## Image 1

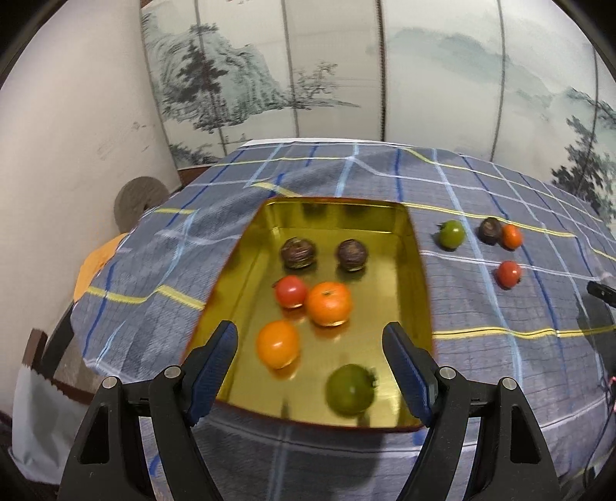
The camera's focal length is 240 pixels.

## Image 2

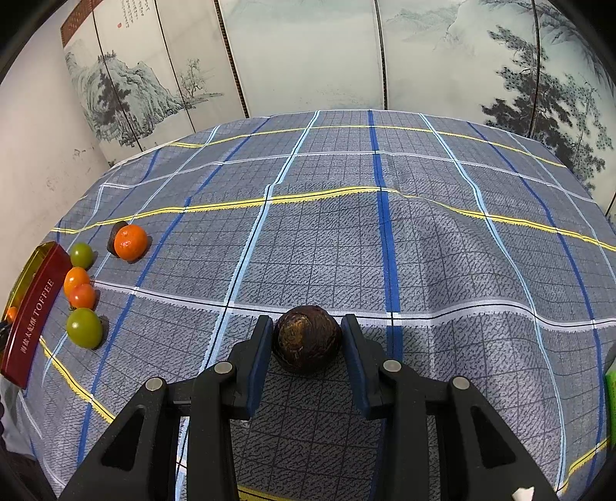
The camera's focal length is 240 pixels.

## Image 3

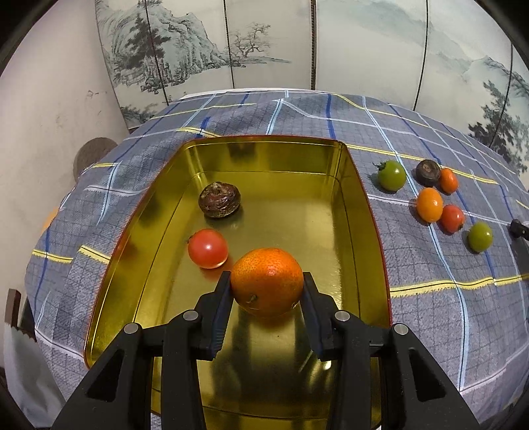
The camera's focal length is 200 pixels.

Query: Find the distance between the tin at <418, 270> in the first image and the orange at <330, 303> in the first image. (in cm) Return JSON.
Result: {"result_cm": 8.7}
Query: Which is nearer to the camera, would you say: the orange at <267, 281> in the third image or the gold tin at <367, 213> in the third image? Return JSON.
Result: {"result": "orange"}
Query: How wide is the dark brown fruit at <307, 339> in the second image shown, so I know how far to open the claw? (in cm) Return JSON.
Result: {"result_cm": 3.4}
